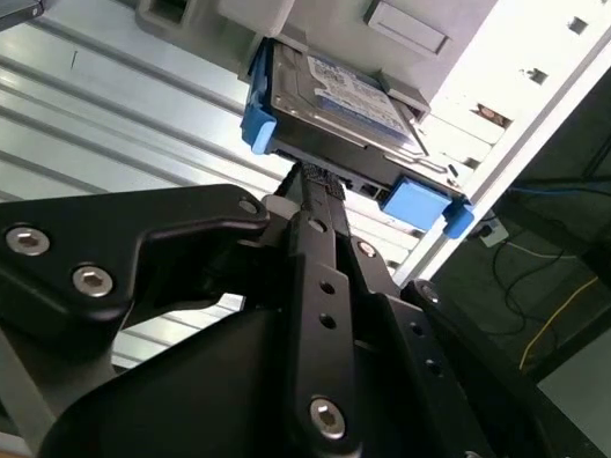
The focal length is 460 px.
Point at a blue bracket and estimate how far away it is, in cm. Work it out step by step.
Position in the image: (413, 202)
Edge pixels: (389, 195), (470, 223)
Apparent size = sqrt((470 - 389)^2 + (223 - 195)^2) = 86 px
Actual size: about 4.1 cm
Distance from the camera = focal length * actual size / apparent size = 460 * 4.1 / 86 = 21.9 cm
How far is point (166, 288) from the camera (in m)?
0.10
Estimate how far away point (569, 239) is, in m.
1.38
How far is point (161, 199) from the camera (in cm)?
9.7
